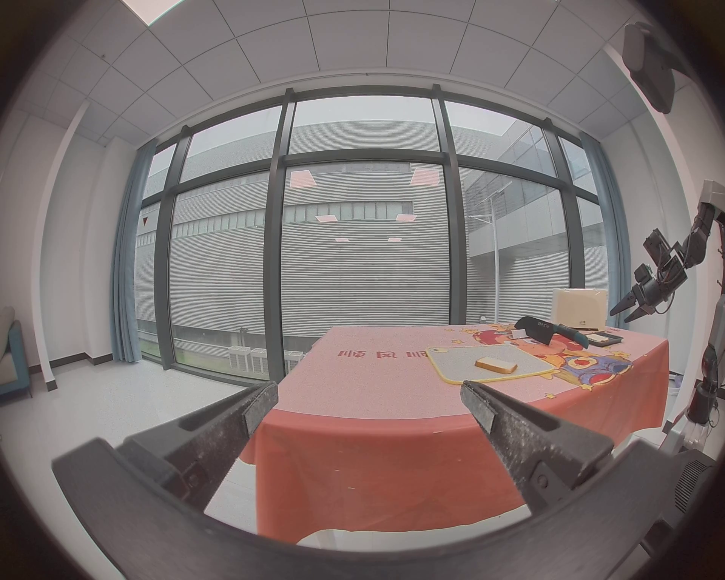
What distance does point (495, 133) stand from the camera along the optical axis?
142.2 centimetres

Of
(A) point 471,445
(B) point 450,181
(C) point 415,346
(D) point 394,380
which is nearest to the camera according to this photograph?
(A) point 471,445

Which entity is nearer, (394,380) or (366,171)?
(394,380)

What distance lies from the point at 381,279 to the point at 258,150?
1703 mm

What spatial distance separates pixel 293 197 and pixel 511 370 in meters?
1.819

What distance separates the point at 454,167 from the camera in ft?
4.527

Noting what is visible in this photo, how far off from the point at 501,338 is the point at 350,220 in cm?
136.4

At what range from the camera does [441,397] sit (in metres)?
0.275

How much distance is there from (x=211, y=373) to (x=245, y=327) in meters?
0.685

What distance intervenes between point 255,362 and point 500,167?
2.882 metres

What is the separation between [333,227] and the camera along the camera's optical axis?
5.176ft

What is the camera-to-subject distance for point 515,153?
142.1 cm

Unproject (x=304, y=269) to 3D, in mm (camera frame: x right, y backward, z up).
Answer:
(-475, -1598, 157)

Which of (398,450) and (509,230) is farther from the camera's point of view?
(509,230)

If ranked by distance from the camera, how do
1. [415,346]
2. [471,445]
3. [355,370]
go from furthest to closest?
1. [415,346]
2. [355,370]
3. [471,445]

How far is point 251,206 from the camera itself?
157.7 centimetres

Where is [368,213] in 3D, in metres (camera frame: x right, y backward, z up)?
(0.059, -1.560, 0.614)

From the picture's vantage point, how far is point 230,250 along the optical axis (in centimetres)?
160.0

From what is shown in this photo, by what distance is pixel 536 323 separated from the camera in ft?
1.615

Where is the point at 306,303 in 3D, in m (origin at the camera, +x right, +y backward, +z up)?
(-0.457, -1.604, -0.119)

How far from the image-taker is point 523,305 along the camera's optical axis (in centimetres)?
149.1

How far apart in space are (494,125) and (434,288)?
6.079 ft

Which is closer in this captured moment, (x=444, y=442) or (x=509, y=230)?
(x=444, y=442)
